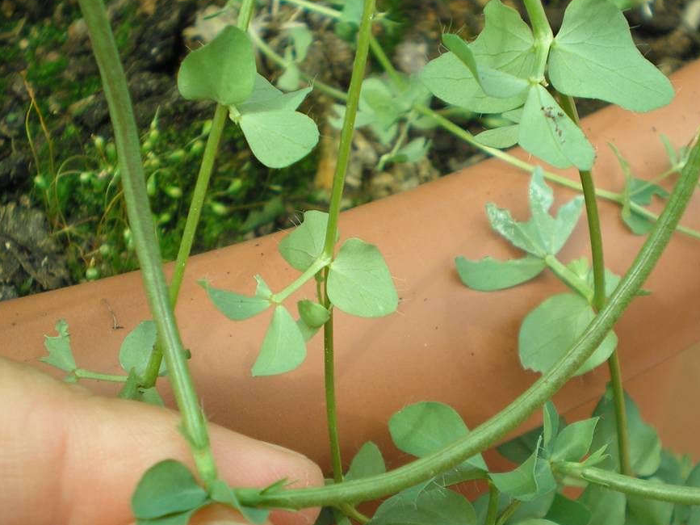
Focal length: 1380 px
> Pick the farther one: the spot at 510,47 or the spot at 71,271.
Probably the spot at 71,271.
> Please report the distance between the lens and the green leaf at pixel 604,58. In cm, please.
Looks like 12.5 cm.
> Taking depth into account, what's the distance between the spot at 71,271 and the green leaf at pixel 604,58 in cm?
7.7 cm or so.
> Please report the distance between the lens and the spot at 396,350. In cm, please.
That's 14.3 cm.
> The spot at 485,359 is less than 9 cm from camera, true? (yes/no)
No.
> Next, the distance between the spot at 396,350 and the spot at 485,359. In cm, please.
Around 0.9 cm.
